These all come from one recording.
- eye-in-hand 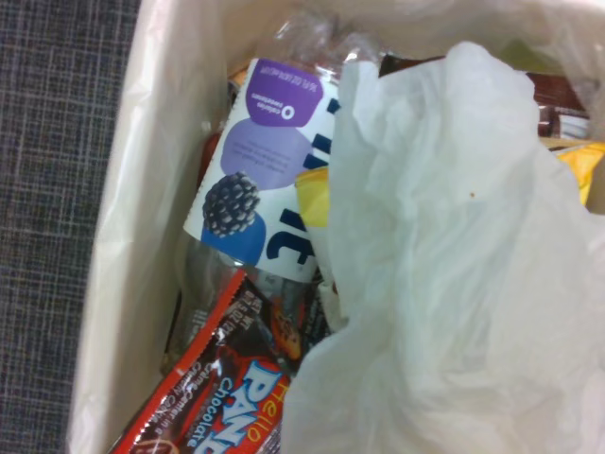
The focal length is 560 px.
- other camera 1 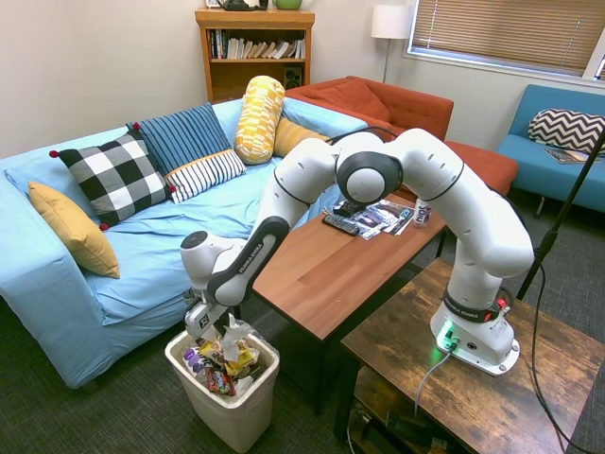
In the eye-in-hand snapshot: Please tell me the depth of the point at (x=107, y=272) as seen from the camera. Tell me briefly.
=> About 20.1 centimeters.
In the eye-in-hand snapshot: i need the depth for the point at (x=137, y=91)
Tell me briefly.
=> Around 20.4 centimeters.
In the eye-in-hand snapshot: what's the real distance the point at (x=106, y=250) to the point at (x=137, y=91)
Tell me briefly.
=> I get 5.7 centimeters.
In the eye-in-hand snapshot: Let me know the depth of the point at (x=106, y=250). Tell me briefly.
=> About 20.0 centimeters.
